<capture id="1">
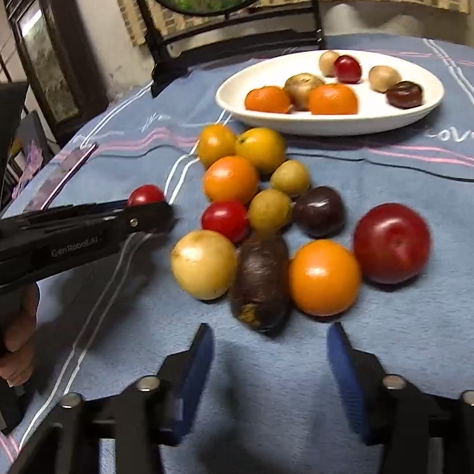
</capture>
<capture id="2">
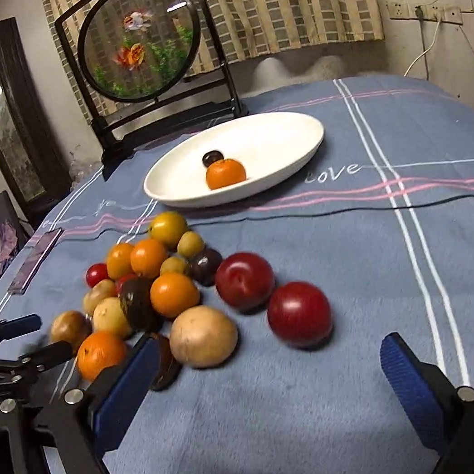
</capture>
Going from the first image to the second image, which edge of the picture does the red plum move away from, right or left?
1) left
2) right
2
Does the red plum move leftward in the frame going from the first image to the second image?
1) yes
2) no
1
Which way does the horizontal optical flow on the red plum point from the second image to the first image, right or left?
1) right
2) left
1
